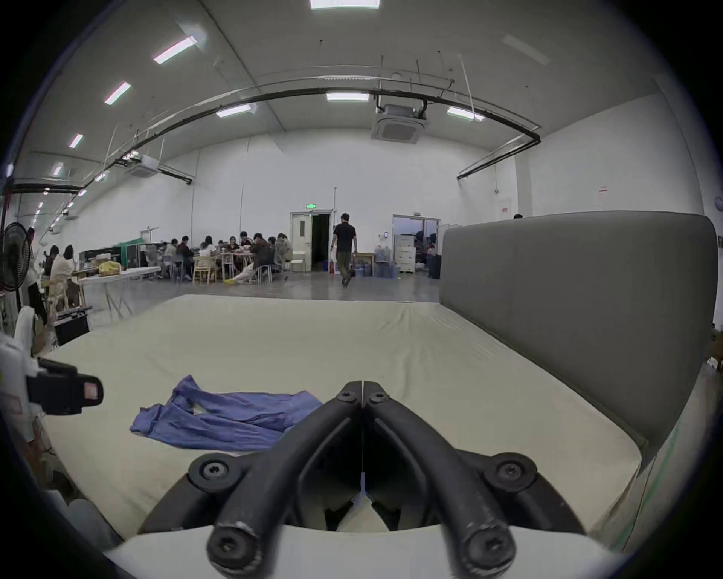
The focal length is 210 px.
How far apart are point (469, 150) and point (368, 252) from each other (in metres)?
5.73

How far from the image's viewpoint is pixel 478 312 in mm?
945

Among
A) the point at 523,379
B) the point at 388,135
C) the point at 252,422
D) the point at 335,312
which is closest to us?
the point at 252,422

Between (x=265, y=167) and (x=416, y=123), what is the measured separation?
565.2 cm

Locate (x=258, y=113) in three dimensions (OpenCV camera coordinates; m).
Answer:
(-2.835, -4.856, 4.130)

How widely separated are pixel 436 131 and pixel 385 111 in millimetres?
4323

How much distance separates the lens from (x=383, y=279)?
6.24m

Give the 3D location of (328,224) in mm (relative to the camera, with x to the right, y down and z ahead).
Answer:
(-1124, -2206, 7022)

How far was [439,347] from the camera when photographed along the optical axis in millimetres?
743

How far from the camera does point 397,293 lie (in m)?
4.70

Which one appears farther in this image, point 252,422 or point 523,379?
point 523,379

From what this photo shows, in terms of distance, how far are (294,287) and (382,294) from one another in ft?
6.54

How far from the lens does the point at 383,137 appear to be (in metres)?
3.74

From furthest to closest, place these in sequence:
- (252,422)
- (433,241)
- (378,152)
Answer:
1. (433,241)
2. (378,152)
3. (252,422)

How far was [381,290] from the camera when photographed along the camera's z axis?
189.31 inches

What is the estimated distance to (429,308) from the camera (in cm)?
130.8

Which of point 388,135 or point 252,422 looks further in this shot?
point 388,135

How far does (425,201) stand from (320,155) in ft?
13.14

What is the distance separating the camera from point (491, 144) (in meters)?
5.88

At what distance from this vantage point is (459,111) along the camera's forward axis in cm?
431.2

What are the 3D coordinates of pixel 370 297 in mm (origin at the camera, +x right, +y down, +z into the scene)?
(170, 161, 4130)

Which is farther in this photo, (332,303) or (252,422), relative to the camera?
(332,303)

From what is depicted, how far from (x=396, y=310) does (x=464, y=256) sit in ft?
1.62
